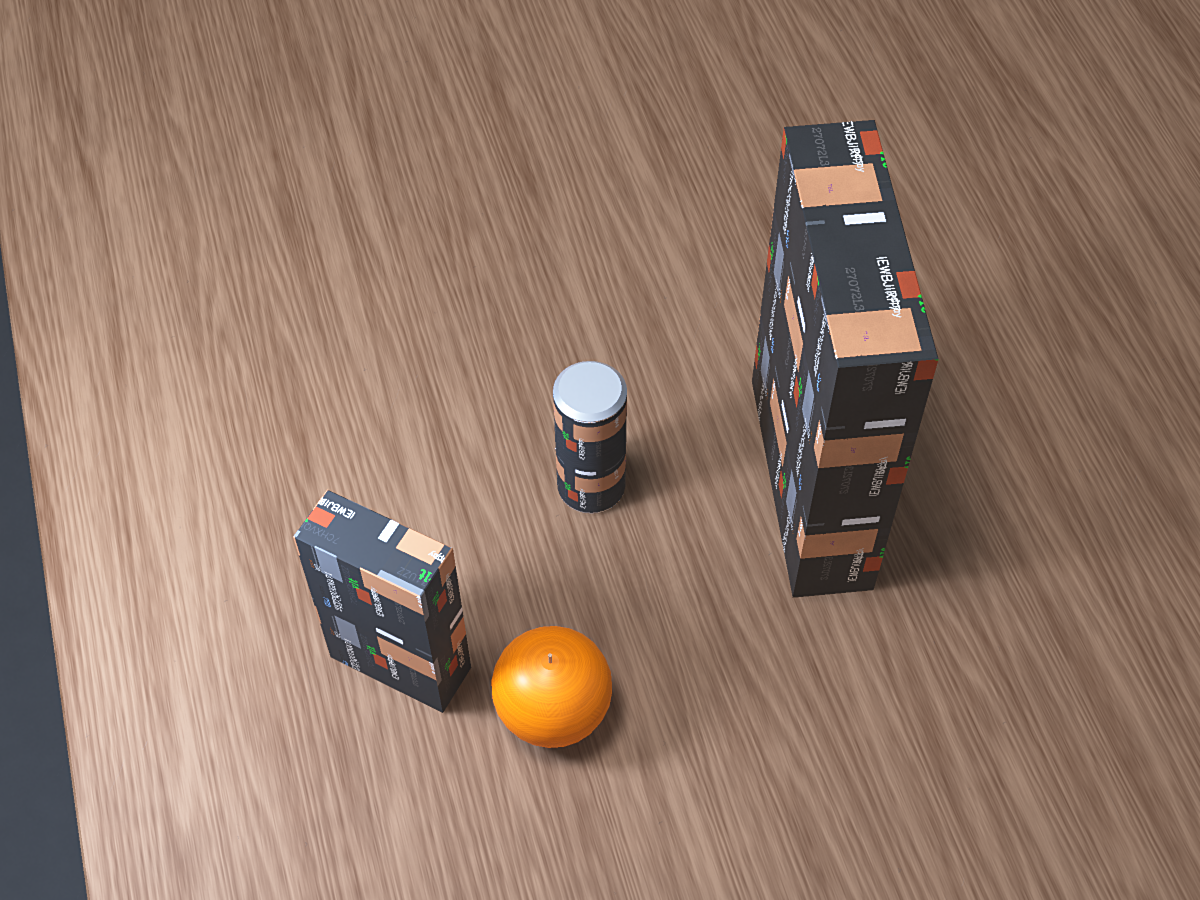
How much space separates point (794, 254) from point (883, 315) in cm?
11.1

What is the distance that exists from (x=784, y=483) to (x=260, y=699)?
414 millimetres

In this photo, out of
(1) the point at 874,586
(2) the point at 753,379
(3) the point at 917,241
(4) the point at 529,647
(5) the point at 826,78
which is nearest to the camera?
(4) the point at 529,647

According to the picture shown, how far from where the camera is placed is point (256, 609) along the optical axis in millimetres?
1243

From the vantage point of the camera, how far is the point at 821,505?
3.730ft

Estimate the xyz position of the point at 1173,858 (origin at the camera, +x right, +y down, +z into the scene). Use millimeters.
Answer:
(391, 279, 1137)

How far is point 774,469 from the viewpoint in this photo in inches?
50.33

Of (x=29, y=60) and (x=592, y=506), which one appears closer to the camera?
(x=592, y=506)

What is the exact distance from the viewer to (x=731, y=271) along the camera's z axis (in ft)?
4.657

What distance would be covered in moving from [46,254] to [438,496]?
0.427 m

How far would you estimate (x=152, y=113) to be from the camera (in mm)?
1523

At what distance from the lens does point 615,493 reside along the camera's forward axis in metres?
1.274

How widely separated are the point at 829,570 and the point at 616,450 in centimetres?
17.9

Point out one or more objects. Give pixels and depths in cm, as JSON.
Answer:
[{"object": "box", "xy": [385, 599], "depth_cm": 108.0}]

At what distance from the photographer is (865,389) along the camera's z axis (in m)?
1.025

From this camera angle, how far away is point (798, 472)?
1.173m

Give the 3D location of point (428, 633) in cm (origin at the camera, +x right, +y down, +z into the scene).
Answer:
(-11.3, 12.0, 109.4)

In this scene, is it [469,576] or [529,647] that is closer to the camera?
[529,647]
